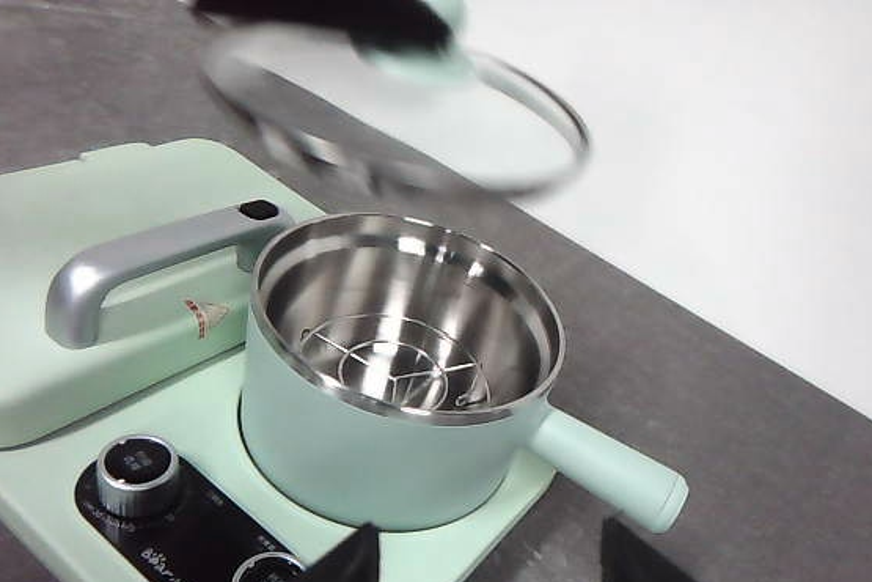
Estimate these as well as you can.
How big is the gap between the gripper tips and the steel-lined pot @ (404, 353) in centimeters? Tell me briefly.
The gap is 28.6 centimetres.
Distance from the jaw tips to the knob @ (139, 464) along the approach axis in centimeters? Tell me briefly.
About 17.3 centimetres along the axis.
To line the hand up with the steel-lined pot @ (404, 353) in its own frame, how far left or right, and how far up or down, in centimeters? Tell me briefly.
The gripper should go 4.8 centimetres left and 6.2 centimetres down.
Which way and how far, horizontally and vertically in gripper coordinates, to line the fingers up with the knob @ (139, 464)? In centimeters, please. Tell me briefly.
Shift 15.4 centimetres left and 7.8 centimetres down.
